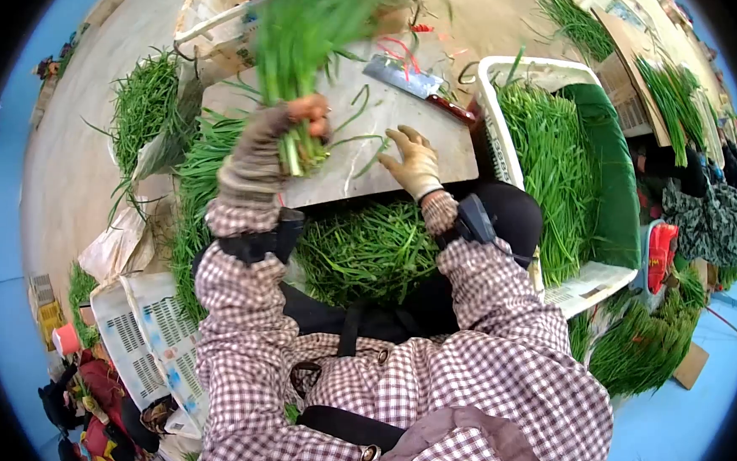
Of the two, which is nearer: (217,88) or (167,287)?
(217,88)

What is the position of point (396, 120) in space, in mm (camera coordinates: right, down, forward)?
(63, -249, 546)

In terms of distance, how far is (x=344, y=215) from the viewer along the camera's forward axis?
0.680m

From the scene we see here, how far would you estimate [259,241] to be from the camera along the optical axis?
26.8cm

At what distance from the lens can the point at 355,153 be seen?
55.3 cm

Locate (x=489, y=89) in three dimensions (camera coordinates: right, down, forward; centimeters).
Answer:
(27.4, -32.4, 48.0)

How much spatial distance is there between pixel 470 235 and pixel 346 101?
416 mm

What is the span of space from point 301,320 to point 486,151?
62.6 centimetres

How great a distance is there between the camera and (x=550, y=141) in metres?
0.575

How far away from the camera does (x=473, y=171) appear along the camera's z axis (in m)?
0.538

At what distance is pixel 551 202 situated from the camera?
0.612 m

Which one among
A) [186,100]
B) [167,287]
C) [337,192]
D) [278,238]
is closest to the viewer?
[278,238]

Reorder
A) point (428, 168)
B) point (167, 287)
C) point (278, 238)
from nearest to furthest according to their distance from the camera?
1. point (278, 238)
2. point (428, 168)
3. point (167, 287)

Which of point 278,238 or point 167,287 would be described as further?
point 167,287

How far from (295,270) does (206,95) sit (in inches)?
23.37

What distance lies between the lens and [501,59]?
0.476 metres

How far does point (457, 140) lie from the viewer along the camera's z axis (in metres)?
0.536

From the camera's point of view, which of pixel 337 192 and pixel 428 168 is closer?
pixel 428 168

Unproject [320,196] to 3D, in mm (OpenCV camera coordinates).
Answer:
(-106, -75, 562)

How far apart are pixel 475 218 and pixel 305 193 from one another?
14.62 inches

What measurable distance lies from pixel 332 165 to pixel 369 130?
0.377ft

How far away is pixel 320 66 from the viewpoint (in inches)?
8.17

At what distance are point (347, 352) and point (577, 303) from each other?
0.643 meters
